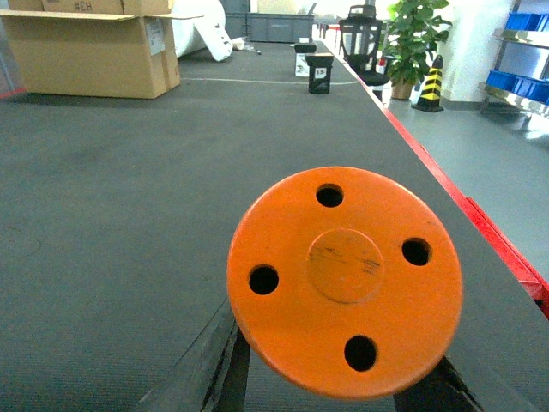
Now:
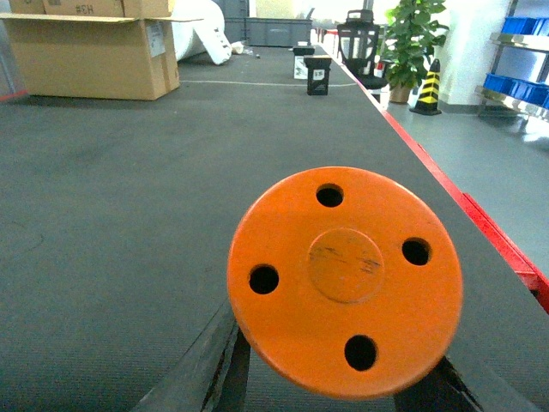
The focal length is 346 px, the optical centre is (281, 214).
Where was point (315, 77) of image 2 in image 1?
[316, 75]
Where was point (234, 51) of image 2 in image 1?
[235, 47]
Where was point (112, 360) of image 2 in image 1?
[110, 373]
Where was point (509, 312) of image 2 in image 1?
[514, 324]
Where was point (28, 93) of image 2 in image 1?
[27, 91]
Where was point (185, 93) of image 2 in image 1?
[186, 92]
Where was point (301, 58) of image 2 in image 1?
[303, 56]
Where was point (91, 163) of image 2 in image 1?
[90, 165]
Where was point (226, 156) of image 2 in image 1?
[227, 158]
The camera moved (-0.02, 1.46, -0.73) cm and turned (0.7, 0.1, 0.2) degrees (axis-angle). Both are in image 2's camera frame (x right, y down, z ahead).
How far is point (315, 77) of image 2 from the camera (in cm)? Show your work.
In image 1: (316, 75)
Lens distortion: small
Corrected for the turn = (316, 75) rotated by (-0.7, -0.1, -0.2) degrees = (315, 80)
Parallax in y = 80 − 77 = 3 px, too small to triangulate
Depth by eye ≈ 126.5 cm
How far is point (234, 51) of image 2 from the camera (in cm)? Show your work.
In image 1: (235, 47)
Lens distortion: small
Corrected for the turn = (235, 47) rotated by (-0.7, -0.1, -0.2) degrees = (234, 52)
Parallax in y = 52 − 51 = 1 px, too small to triangulate
Depth by eye ≈ 229.4 cm
